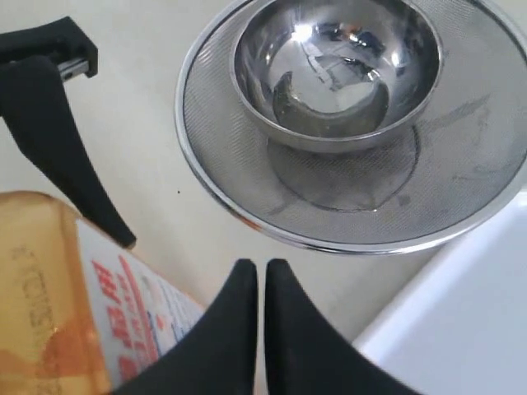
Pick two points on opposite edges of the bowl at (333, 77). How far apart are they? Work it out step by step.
Physical size ≈ 13.3 cm
Edges: (230, 76), (439, 76)
Size in the image = 439 - 230 = 209 px
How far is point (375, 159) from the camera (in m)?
0.291
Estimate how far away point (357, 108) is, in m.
0.284
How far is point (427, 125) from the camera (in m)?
0.292
